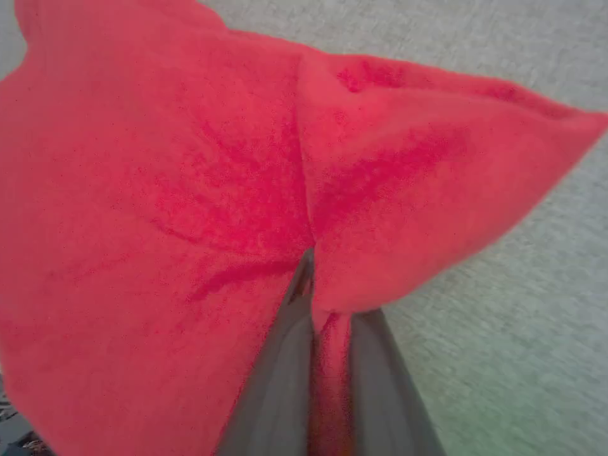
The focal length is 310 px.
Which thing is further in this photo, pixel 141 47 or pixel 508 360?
pixel 141 47

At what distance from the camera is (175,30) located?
12.6cm

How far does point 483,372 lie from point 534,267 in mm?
36

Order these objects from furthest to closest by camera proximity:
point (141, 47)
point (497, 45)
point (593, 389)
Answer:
point (141, 47), point (497, 45), point (593, 389)

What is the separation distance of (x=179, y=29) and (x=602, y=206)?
0.164 meters

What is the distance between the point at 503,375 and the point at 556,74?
0.332 ft

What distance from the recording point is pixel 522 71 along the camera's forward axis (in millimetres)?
103

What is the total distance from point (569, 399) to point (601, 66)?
0.356ft

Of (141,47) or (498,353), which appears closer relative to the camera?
(498,353)

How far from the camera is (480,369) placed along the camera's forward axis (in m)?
0.093

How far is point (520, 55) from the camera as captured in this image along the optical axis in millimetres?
105

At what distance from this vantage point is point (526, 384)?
8.9cm

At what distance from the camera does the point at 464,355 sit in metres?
0.095

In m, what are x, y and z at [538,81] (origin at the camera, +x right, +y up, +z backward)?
(0.080, 0.050, -0.102)

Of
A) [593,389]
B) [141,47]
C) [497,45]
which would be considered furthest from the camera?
[141,47]

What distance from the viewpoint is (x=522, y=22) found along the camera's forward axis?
10.7 cm

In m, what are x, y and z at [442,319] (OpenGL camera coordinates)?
(0.044, -0.029, -0.098)

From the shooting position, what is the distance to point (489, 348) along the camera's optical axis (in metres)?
0.093

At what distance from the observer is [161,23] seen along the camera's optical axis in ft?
0.433

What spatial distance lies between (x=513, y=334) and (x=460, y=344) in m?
0.016

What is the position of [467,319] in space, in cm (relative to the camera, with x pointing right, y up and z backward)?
(5.1, -2.9, -9.6)

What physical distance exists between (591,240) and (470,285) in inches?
1.52

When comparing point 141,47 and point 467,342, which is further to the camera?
point 141,47
